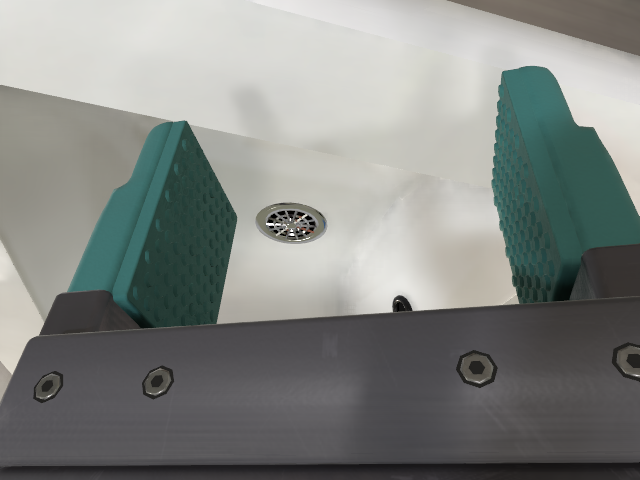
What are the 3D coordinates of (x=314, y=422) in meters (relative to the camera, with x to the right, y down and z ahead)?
(-0.001, 0.023, 0.061)

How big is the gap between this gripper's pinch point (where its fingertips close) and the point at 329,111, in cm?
6.0

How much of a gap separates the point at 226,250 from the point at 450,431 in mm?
94

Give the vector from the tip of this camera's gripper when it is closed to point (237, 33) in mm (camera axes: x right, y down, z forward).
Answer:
(-34, -44, 28)

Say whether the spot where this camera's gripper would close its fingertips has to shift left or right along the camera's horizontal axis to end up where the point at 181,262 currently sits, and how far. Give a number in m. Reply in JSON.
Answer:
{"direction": "left", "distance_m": 0.039}

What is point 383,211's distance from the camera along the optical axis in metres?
0.409

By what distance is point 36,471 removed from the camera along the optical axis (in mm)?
66

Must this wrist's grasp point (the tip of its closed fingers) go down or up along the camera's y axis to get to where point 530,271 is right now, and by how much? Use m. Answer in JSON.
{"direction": "down", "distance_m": 0.028}

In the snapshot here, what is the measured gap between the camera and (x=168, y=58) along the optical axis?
16.7cm

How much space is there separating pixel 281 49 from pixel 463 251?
218mm

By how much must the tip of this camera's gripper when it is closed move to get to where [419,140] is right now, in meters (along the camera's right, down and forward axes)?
(0.032, -0.017, 0.065)

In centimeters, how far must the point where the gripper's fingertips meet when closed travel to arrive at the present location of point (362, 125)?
6.4

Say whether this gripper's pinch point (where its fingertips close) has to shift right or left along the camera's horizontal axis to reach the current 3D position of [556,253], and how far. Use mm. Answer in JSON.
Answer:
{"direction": "right", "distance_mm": 30}

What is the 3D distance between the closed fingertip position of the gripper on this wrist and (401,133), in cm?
7.0

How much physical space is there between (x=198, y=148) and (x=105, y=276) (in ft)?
0.151

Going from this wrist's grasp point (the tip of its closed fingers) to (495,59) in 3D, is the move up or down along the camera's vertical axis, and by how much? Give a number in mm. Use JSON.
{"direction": "up", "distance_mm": 39}

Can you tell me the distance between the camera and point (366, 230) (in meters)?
0.438

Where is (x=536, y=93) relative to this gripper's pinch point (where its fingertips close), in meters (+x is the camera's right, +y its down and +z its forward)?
(0.036, -0.007, -0.030)

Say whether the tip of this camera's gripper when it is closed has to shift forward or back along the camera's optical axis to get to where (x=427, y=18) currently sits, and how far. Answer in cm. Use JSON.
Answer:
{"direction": "forward", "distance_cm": 3.3}

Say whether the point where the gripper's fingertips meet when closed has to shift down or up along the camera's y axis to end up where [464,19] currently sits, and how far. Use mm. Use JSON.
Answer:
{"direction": "up", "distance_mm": 53}
